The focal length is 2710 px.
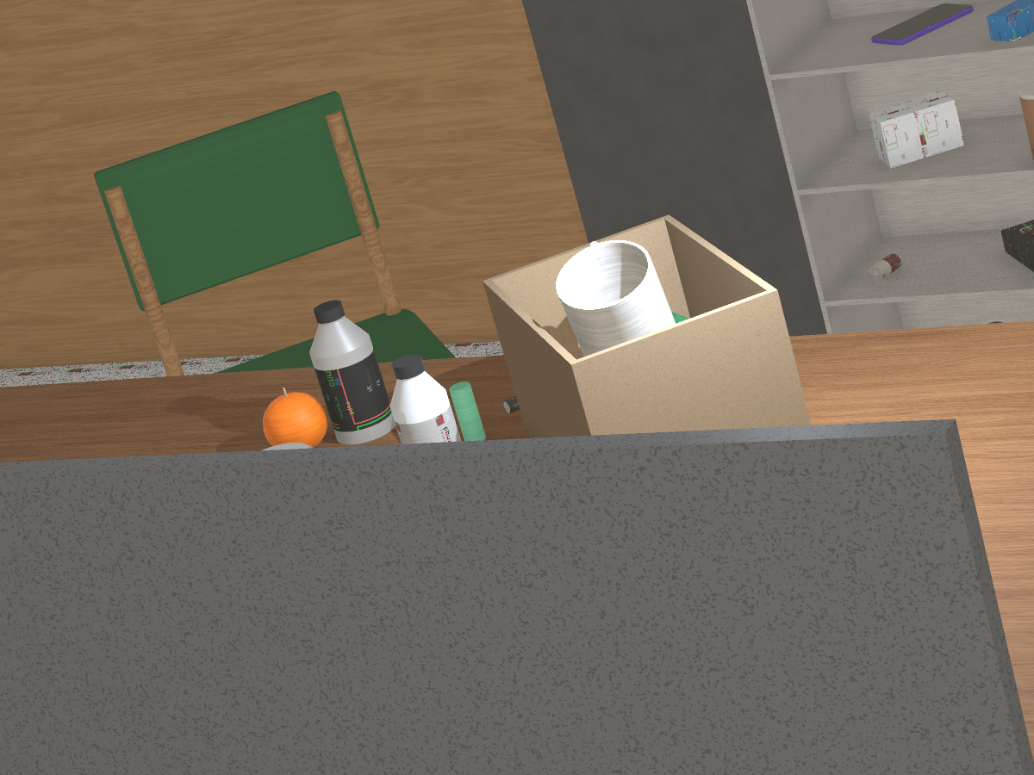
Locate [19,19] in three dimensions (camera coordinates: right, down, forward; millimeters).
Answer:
(-1081, -800, 5885)

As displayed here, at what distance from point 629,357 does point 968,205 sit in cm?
208.4

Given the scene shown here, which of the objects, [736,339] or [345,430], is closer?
[736,339]

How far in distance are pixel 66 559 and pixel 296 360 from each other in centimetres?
246.0

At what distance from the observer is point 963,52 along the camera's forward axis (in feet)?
13.042

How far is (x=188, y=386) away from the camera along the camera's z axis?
3138mm

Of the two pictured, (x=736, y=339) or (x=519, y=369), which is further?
(x=519, y=369)

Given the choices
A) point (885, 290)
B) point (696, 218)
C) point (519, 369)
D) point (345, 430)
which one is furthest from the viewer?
point (696, 218)

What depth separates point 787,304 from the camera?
504.8 cm

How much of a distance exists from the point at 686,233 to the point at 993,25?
4.917ft

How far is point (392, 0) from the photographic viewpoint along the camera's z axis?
17.726 ft

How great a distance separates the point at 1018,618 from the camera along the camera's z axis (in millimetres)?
2108

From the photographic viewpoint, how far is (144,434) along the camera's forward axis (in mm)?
3027

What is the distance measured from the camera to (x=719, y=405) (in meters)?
2.439

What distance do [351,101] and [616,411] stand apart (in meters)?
3.236

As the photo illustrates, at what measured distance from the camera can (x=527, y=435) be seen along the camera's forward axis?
2722 millimetres

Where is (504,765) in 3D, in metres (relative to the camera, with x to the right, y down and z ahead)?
(-0.009, 0.267, 1.911)
